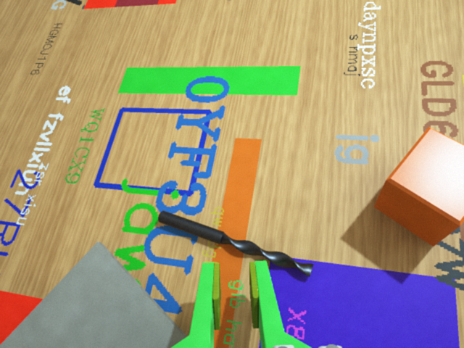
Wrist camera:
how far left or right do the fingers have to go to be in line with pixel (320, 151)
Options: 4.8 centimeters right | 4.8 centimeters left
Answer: 4.8 centimeters right
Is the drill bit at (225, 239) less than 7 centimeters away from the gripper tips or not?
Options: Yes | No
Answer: Yes
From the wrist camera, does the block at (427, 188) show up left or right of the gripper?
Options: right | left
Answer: right
